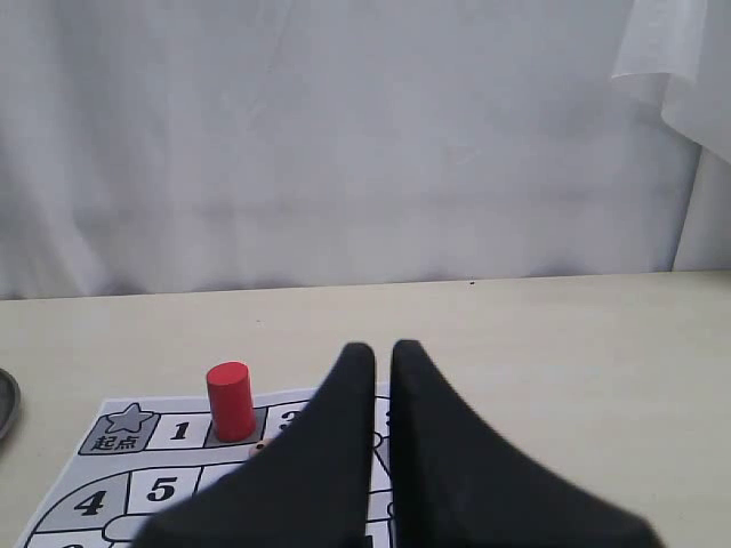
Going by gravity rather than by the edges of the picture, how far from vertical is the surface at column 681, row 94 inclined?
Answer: 8°
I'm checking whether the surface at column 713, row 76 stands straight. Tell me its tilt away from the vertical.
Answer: 6°
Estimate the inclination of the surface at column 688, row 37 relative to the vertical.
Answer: 3°
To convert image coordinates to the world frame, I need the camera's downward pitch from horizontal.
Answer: 23°
